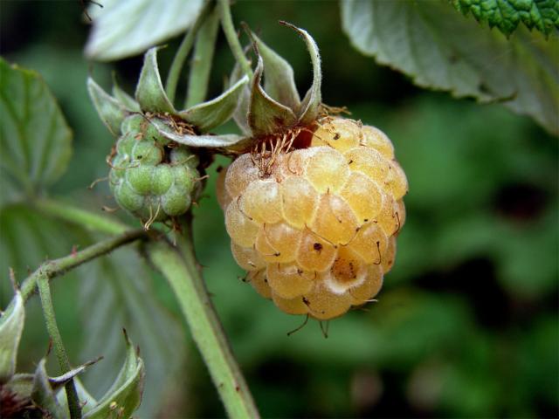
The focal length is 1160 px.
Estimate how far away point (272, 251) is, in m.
0.11
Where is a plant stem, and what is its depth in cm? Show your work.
Location: (77, 259)
Opposite edges: (21, 286), (143, 230)
Size in the image = √((143 − 21)² + (286 − 230)²) = 134 px
Real size ≈ 1.3 cm
Distance from the camera = focal length × real size / size in the image = 1160 × 1.3 / 134 = 11.3 cm
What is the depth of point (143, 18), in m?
0.15
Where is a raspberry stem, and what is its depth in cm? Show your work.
Location: (202, 60)
Opposite edges: (191, 106), (214, 9)
Size in the image = √((214 − 191)² + (106 − 9)²) = 100 px
Real size ≈ 1.1 cm
Distance from the camera = focal length × real size / size in the image = 1160 × 1.1 / 100 = 12.8 cm
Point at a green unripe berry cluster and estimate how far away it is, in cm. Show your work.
Location: (152, 172)
Opposite edges: (124, 120), (175, 216)
Size in the image = √((175 − 124)² + (216 − 120)²) = 109 px
Real size ≈ 1.1 cm
Distance from the camera = focal length × real size / size in the image = 1160 × 1.1 / 109 = 11.7 cm
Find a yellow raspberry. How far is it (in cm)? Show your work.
Location: (315, 215)
Opposite edges: (293, 312), (338, 117)
Size in the image = √((338 − 293)² + (312 − 117)²) = 200 px
Real size ≈ 1.9 cm
Distance from the camera = focal length × real size / size in the image = 1160 × 1.9 / 200 = 11.0 cm
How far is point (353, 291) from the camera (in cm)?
11.3
